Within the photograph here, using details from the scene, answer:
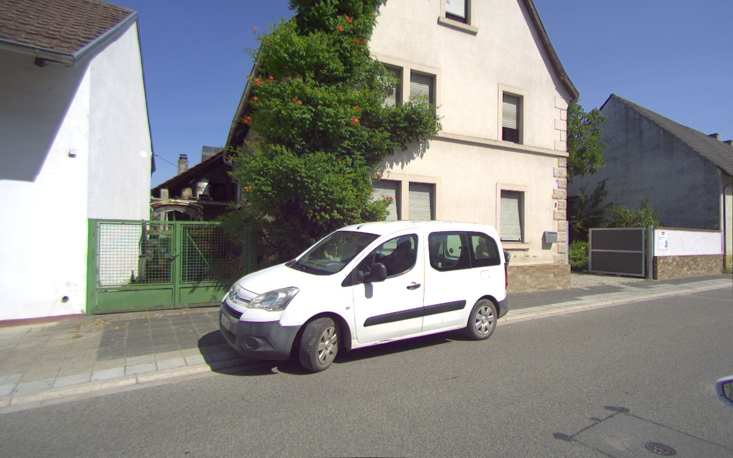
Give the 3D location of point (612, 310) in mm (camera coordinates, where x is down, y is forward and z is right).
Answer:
(1611, 8031, 5195)

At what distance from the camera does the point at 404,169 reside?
29.9 ft

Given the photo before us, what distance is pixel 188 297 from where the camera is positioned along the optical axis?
716 centimetres

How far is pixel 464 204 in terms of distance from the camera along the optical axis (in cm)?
986

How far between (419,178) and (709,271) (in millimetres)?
15695

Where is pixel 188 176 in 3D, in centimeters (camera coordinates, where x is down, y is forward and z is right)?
(-264, 1872, -901)

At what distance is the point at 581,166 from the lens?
67.6 feet

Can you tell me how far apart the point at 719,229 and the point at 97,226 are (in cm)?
2423

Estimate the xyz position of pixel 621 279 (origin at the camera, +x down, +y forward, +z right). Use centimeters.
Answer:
(160, 1312, 879)

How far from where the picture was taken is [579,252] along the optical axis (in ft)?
57.4

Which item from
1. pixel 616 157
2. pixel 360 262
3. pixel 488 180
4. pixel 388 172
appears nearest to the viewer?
pixel 360 262

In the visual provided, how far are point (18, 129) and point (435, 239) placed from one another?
6645 mm

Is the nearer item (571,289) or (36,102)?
(36,102)

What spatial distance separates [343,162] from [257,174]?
1.87 m

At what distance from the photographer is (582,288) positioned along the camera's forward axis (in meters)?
10.9

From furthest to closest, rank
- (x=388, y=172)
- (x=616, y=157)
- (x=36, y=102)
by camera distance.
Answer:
(x=616, y=157) > (x=388, y=172) > (x=36, y=102)

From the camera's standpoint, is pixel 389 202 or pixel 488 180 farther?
pixel 488 180

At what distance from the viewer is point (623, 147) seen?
2141cm

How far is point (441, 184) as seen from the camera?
9.54m

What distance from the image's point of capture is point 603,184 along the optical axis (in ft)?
73.5

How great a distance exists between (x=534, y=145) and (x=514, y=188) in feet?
4.61

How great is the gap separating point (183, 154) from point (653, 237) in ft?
74.9

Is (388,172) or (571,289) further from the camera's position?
(571,289)
